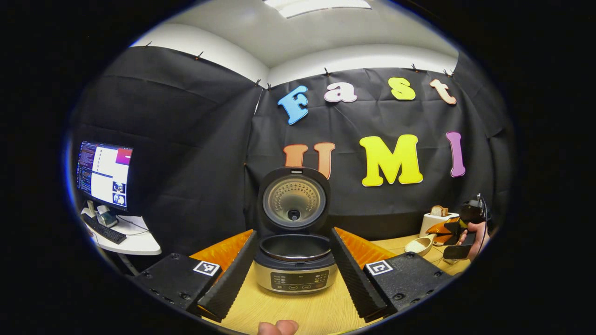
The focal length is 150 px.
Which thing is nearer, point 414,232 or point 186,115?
point 414,232

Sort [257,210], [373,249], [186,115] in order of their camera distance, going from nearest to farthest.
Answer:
[373,249] → [186,115] → [257,210]

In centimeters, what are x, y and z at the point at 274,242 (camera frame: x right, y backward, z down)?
(-6.6, -38.4, 24.9)

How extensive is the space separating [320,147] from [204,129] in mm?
714

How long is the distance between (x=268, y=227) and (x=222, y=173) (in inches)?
22.04

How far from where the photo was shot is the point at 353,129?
2.489 ft

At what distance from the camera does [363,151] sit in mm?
707

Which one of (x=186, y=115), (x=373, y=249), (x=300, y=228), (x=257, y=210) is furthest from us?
(x=257, y=210)

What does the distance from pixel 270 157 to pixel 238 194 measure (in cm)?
34.1

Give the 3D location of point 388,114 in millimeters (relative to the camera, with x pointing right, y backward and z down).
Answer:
(517, -664, -351)

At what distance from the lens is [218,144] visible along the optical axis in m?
0.821

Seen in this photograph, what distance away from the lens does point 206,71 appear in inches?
25.82

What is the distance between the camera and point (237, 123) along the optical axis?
3.137 ft

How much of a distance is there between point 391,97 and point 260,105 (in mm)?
1006

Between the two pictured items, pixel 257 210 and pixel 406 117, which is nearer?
pixel 406 117

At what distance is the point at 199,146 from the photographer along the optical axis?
71.8 centimetres

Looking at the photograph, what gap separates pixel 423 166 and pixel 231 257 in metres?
0.830

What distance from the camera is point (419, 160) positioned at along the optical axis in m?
0.556

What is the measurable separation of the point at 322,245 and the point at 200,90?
43.62 inches

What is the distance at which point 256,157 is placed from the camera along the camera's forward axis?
95.7 cm

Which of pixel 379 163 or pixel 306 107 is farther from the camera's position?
pixel 306 107

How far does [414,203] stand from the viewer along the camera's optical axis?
53.9 centimetres

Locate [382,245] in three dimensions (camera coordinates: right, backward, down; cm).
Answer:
(40.2, -51.6, 41.0)
